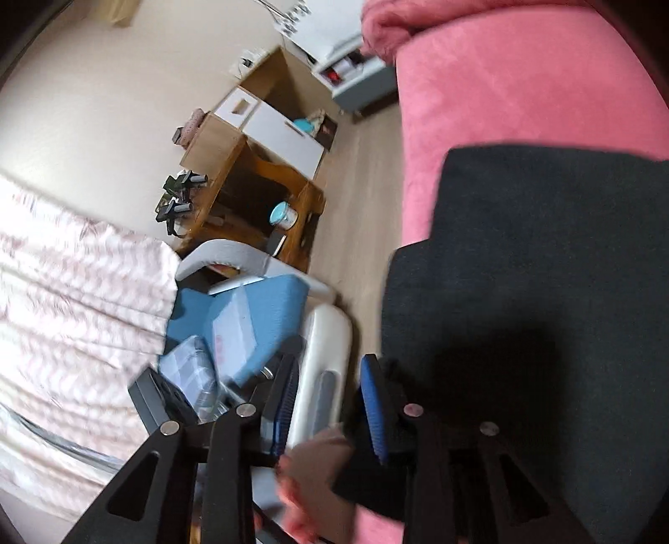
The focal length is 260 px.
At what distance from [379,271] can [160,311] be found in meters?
0.817

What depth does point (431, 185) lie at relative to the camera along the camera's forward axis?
8.74 inches

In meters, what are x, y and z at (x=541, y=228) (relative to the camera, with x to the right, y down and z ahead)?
(0.128, -0.039, 0.117)

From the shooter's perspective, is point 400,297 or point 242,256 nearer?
point 400,297

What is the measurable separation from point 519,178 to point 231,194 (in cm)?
137.1

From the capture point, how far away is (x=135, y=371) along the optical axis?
0.731 m

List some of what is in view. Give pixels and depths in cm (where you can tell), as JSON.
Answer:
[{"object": "pink bed", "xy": [523, 92]}, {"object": "person", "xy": [318, 473]}, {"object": "wooden desk", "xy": [259, 188], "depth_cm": 120.0}, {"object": "black pants", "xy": [544, 272], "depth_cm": 11.1}]

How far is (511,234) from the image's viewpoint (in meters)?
0.132

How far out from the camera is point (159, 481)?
0.131 ft

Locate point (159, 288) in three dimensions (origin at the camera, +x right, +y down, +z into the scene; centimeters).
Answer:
(-64.8, -1.4, 82.7)

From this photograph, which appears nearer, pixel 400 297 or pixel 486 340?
pixel 486 340

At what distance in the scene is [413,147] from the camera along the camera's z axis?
25.5 cm

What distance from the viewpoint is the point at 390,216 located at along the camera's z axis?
891 millimetres

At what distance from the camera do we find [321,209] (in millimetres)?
1236

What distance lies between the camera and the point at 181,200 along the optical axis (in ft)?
3.371

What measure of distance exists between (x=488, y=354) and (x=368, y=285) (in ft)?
2.440

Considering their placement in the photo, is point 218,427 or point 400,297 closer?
point 218,427

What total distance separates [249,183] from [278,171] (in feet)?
0.618
